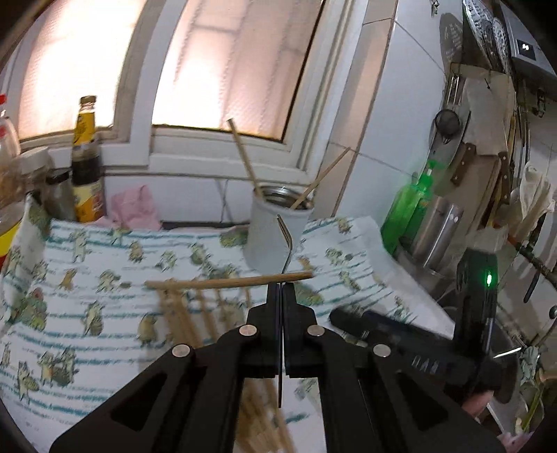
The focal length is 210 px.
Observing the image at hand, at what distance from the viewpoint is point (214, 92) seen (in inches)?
14.90

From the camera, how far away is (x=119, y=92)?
240 millimetres

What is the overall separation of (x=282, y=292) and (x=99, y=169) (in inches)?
15.86

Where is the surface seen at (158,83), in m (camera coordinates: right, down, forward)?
(-0.200, -0.251, 0.254)

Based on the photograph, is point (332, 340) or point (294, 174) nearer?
point (332, 340)

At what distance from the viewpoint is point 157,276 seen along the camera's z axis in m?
0.26

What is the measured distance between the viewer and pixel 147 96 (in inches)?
10.09

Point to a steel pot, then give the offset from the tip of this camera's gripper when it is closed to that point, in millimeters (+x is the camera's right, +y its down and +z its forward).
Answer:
(435, 230), offset (312, -39, 206)

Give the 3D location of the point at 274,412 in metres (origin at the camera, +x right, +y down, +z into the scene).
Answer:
(-0.002, 0.170, 0.149)

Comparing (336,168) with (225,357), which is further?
(336,168)

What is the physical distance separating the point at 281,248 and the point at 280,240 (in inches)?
0.61

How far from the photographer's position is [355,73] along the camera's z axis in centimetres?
34.0

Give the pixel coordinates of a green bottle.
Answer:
(409, 209)

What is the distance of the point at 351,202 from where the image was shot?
42.9cm

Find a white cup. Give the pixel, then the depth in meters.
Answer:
(275, 228), 0.282 meters

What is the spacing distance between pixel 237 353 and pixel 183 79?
0.49m

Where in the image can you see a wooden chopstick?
(226, 281)

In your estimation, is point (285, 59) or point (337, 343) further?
point (285, 59)

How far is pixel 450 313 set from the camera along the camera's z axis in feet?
0.97

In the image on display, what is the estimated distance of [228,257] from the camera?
0.34 meters

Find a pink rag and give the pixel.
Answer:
(134, 206)

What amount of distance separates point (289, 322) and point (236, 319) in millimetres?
179
